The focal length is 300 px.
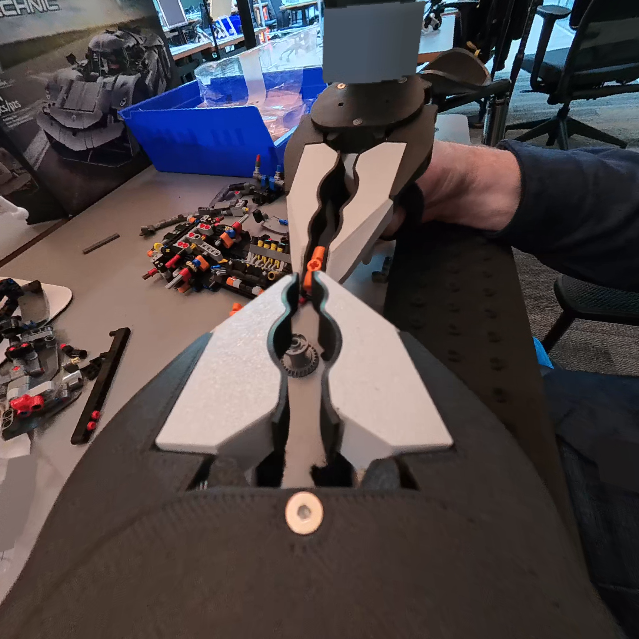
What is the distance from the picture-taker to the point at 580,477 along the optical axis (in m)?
0.234

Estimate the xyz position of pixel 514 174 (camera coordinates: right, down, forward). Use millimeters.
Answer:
(160, -121, 250)

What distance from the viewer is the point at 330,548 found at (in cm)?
4.7

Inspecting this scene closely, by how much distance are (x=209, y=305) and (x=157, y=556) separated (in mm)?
258

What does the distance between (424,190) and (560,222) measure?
122 millimetres

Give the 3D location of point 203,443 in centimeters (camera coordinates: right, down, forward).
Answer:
(-2.5, 2.6, 6.4)

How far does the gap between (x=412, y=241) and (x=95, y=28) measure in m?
0.602

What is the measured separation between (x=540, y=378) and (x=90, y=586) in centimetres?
21.6

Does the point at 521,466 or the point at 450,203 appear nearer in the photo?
the point at 521,466

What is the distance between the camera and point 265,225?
1.178ft

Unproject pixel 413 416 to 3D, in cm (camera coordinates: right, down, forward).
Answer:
(2.1, 2.2, 7.1)

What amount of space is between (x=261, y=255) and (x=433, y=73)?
33.3cm

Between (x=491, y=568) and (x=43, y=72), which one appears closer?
(x=491, y=568)

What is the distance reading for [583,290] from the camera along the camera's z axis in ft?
1.176

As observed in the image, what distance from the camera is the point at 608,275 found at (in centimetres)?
27.7

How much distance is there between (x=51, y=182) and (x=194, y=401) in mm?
558

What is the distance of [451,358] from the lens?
0.196 m

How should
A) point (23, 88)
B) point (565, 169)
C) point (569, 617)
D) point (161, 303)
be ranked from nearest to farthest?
1. point (569, 617)
2. point (565, 169)
3. point (161, 303)
4. point (23, 88)

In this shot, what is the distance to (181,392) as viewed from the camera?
0.074 meters

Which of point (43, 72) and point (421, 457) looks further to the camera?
point (43, 72)

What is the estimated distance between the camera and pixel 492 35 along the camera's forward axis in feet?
6.648

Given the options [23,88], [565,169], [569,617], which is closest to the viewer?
[569,617]

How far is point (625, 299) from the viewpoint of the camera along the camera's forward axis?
1.116 feet
